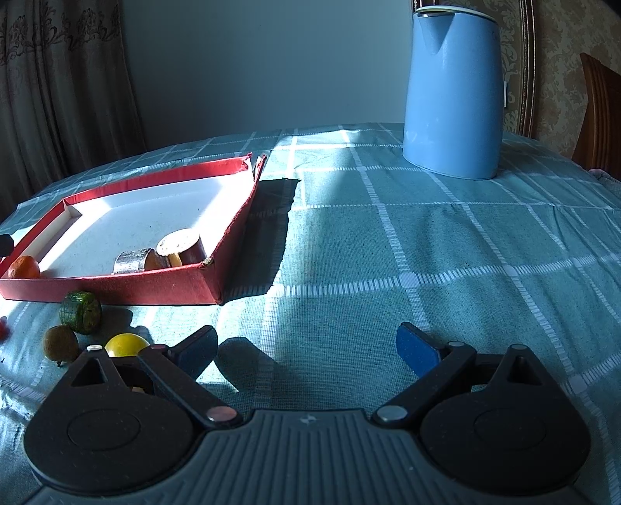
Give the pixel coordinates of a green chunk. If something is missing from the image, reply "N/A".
(x=81, y=312)

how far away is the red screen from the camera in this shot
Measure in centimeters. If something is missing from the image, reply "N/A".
N/A

